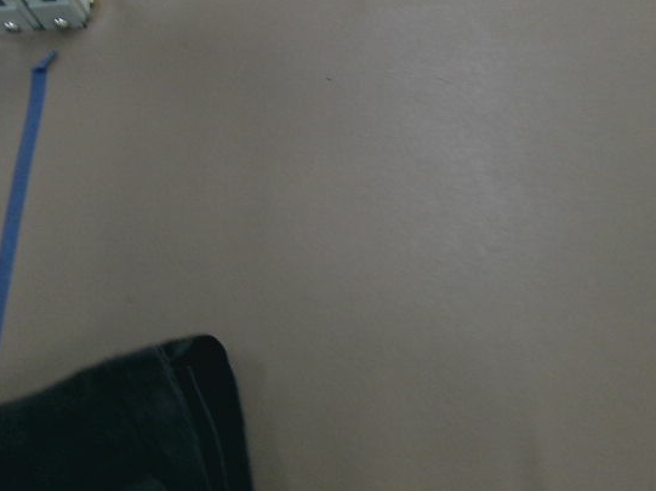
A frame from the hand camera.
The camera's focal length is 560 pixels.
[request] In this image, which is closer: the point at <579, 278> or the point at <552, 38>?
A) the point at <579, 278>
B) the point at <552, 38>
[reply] A) the point at <579, 278>
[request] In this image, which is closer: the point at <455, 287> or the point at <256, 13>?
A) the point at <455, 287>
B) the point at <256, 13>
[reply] A) the point at <455, 287>
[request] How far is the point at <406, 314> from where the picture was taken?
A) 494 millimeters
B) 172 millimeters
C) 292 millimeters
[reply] C) 292 millimeters
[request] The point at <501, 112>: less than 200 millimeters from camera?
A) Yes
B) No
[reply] B) No
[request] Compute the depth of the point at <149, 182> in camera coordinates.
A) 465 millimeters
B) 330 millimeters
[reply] B) 330 millimeters
